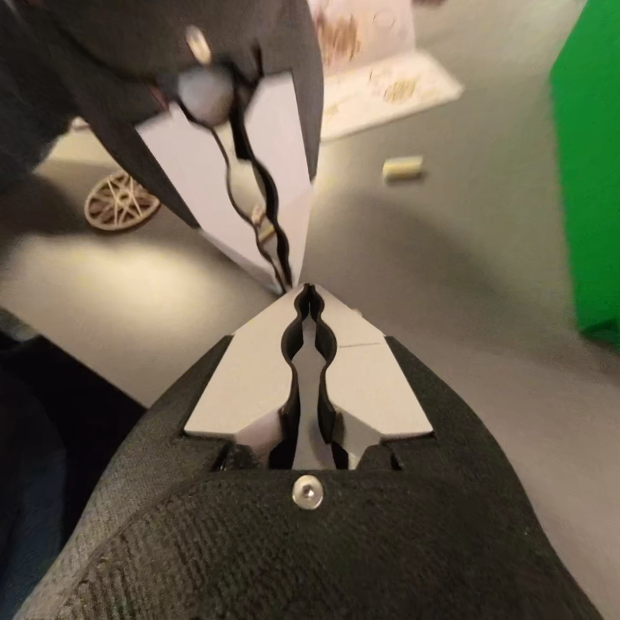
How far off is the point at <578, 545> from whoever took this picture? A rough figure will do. ~11 cm
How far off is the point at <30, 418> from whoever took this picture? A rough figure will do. ~22 cm
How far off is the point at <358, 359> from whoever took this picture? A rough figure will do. ~9 cm
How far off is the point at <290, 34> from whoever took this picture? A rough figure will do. ~10 cm
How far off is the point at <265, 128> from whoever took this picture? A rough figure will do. ~11 cm
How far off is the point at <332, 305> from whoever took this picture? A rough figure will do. ~11 cm
